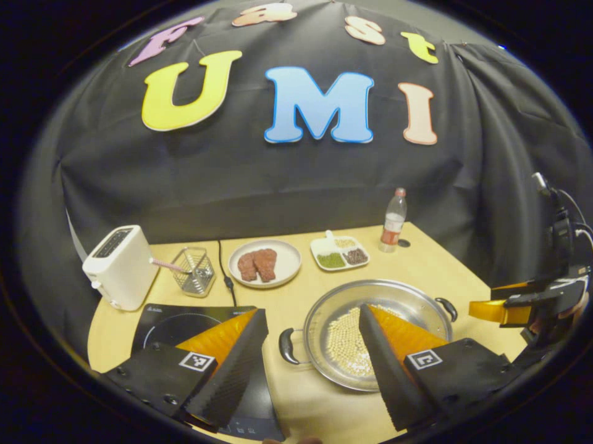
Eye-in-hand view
From where the picture was taken, the black induction cooktop at column 173, row 324 is about 299 mm away.
Looking through the camera, the shallow steel pot at column 401, row 298 is about 356 mm away.
The distance from the camera to the spot at column 213, row 198 is 622 mm.
From the shallow steel pot at column 401, row 298 to the black induction cooktop at column 173, row 324 it is 496 mm.
The spot at column 478, row 237 lies at roughly 718 mm from the camera.
The spot at column 213, row 198 and the spot at column 429, row 160 sit about 887 mm from each other.
The camera sees the spot at column 429, row 160 at a depth of 679 mm.
The image puts the spot at column 162, row 238 at a depth of 647 mm.
